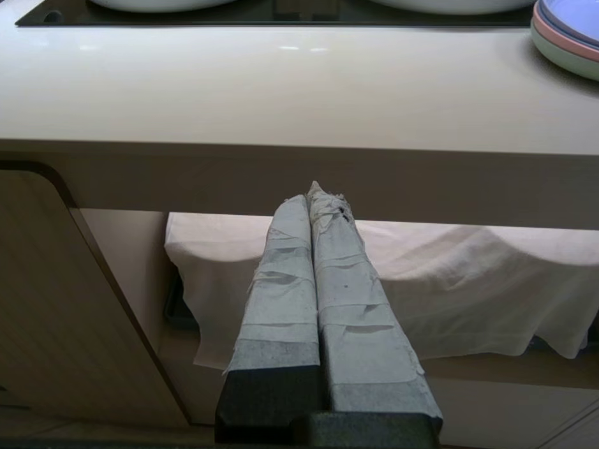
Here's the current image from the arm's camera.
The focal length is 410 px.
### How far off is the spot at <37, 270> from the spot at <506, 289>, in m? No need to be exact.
~0.69 m

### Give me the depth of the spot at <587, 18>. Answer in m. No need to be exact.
Roughly 0.48 m.

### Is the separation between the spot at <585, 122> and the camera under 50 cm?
Yes.

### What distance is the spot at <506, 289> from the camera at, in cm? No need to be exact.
I'd estimate 65 cm.

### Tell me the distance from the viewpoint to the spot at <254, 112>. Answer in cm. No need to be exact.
Close to 40 cm.

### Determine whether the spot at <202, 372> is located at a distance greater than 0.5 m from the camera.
Yes.

